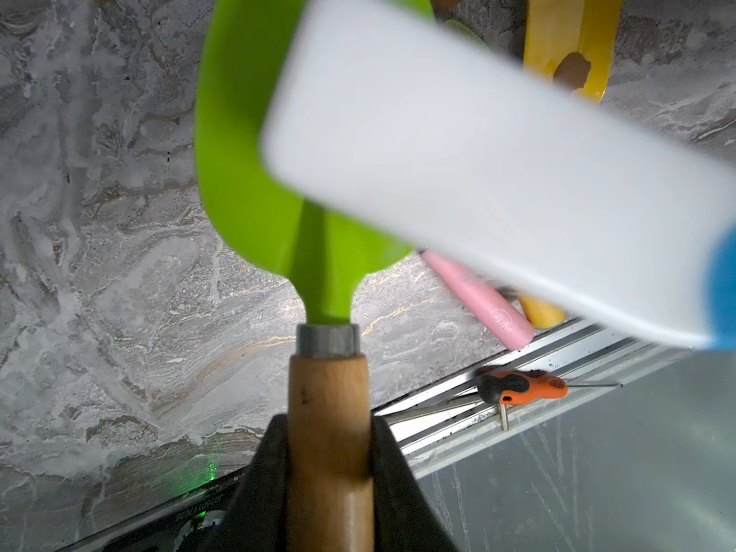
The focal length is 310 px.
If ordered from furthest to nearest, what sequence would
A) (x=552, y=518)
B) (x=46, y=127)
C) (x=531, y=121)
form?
(x=552, y=518) > (x=46, y=127) > (x=531, y=121)

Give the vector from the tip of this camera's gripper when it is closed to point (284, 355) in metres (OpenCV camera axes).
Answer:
(-0.059, 0.014, 0.151)

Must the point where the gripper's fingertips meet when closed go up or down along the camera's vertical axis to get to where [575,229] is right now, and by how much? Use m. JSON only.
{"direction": "up", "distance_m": 0.053}

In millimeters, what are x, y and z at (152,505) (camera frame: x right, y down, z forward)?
(-193, 192, 265)

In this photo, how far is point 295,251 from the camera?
0.290ft

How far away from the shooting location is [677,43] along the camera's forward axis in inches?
9.68

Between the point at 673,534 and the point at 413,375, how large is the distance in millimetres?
451

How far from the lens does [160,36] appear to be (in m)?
0.163

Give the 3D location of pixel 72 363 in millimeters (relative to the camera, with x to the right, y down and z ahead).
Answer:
(-220, 61, 208)

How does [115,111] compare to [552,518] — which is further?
[552,518]

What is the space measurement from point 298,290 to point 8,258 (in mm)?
233

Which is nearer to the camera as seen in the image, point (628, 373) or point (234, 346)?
point (234, 346)

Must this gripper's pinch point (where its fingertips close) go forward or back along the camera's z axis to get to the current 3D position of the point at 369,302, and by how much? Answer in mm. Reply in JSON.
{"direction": "forward", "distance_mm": 155}

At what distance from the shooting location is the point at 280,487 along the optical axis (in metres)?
0.064

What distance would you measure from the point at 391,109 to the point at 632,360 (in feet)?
1.318

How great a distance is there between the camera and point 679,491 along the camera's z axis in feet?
1.417

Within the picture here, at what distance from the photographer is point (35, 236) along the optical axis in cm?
17.7

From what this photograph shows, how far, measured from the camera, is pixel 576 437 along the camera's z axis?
1.170 ft

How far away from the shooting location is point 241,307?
22.7cm

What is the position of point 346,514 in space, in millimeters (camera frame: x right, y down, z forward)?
(-5, 45, 65)

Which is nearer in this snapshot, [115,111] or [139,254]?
[115,111]

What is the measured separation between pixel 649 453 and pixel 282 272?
492mm

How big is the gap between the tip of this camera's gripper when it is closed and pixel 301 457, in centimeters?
2.4

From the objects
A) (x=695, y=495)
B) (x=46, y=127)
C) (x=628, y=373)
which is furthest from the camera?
(x=695, y=495)

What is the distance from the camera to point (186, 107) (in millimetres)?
177

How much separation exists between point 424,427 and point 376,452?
0.830 feet

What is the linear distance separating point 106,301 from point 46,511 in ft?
0.642
